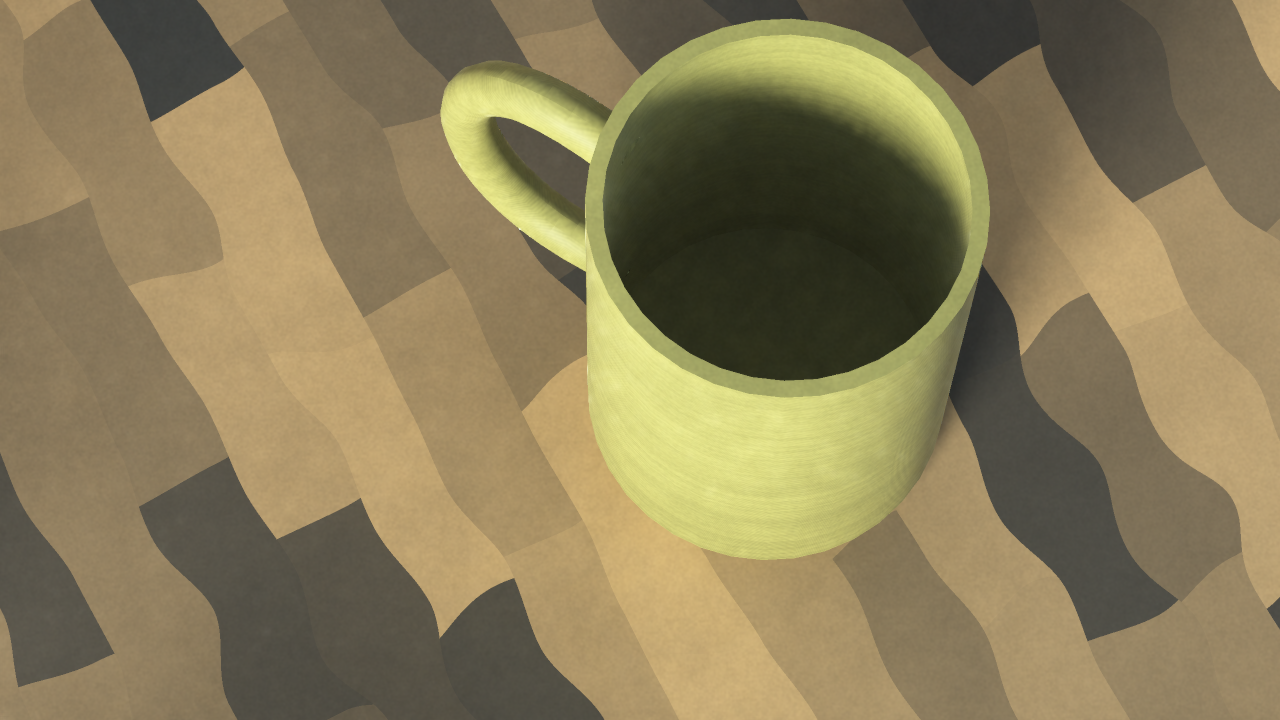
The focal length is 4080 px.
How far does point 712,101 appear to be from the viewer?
0.727 m

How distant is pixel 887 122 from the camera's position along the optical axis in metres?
0.725

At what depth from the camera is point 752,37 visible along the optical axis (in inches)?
27.73

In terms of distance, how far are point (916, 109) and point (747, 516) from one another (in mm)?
88

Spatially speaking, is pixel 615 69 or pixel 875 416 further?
pixel 615 69

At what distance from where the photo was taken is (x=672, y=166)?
0.746m

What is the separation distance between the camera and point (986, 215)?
2.278 feet

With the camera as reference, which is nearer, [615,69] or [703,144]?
[703,144]

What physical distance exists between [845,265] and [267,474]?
4.68 inches

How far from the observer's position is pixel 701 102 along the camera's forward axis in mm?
725

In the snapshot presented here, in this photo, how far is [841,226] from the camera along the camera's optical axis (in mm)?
784

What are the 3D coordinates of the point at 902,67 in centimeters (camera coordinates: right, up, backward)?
(4.5, 5.0, -70.3)

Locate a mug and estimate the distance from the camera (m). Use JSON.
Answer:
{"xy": [756, 268], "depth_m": 0.792}

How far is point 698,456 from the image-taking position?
72.6 cm

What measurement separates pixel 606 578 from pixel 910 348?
11.3cm

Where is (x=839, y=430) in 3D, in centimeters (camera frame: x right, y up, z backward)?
(3.5, -1.2, -70.5)

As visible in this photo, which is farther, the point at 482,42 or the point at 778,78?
the point at 482,42

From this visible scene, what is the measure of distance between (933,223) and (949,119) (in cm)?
4.4
